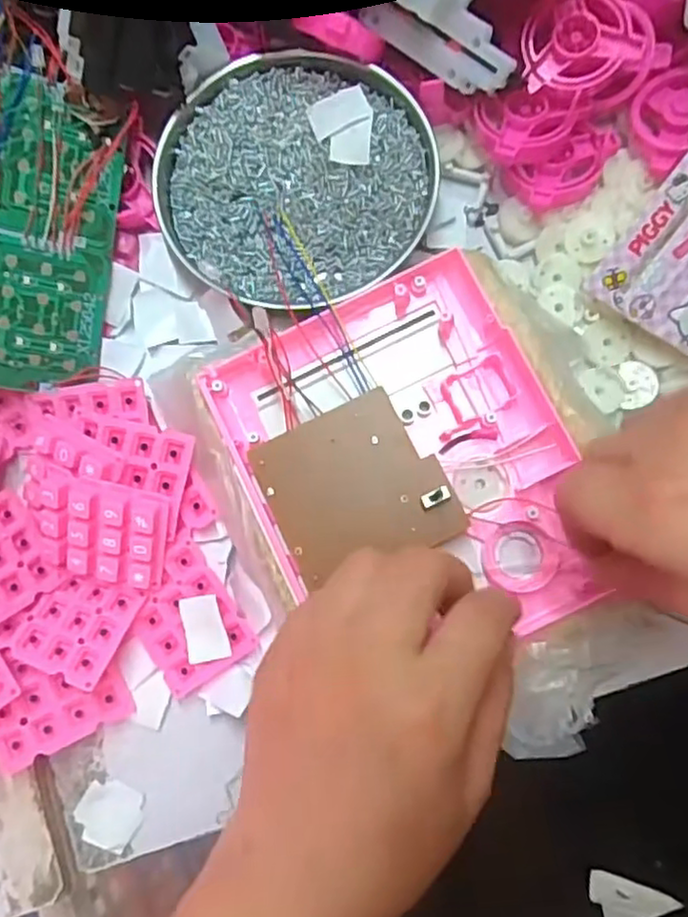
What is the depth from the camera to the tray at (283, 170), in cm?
34.6
